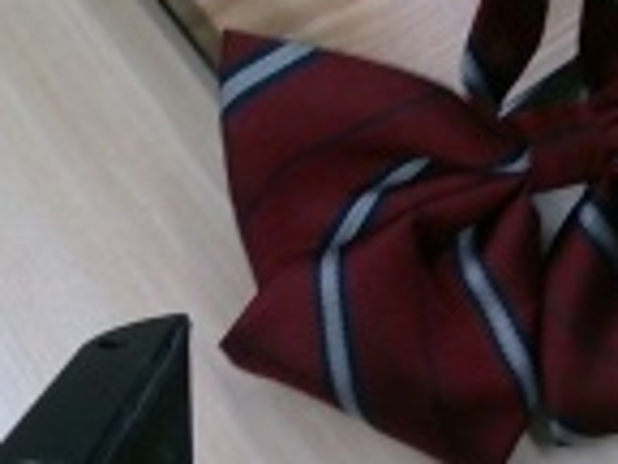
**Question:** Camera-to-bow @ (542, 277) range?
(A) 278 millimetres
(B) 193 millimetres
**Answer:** (B) 193 millimetres

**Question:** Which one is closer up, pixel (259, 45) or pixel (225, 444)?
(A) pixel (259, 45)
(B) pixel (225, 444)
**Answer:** (A) pixel (259, 45)

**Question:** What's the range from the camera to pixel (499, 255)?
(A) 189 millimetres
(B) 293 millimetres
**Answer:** (A) 189 millimetres

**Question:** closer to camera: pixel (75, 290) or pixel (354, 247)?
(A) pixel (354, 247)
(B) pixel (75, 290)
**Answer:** (A) pixel (354, 247)

